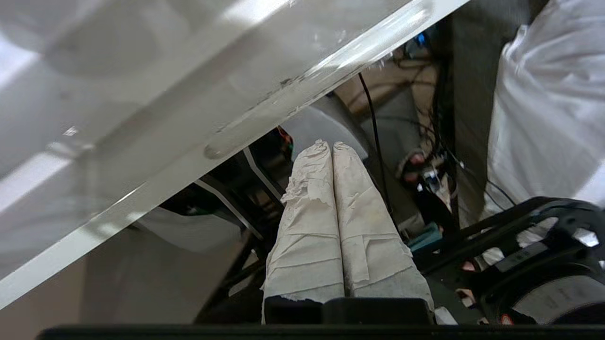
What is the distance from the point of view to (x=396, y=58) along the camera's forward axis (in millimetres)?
862

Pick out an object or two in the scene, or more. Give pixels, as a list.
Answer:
- slot handle (236, 141)

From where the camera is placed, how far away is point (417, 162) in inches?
42.62
